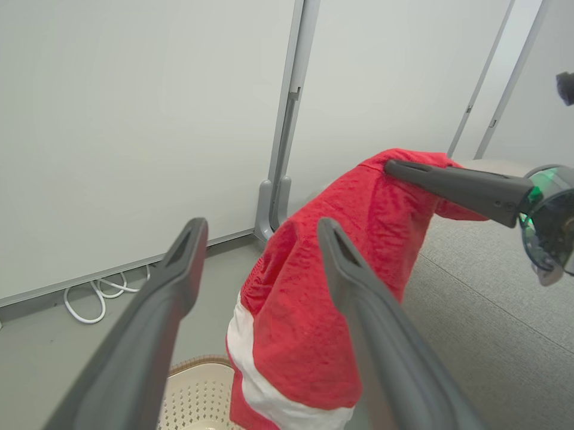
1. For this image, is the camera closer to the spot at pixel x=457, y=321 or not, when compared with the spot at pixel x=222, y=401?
yes
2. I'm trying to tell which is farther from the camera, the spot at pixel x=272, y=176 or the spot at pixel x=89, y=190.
the spot at pixel x=272, y=176
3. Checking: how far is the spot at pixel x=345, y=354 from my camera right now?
0.201 m
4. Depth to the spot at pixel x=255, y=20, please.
0.601 m
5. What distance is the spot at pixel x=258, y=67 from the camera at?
0.657 m
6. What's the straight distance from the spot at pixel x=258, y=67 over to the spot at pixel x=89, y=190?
0.449 m
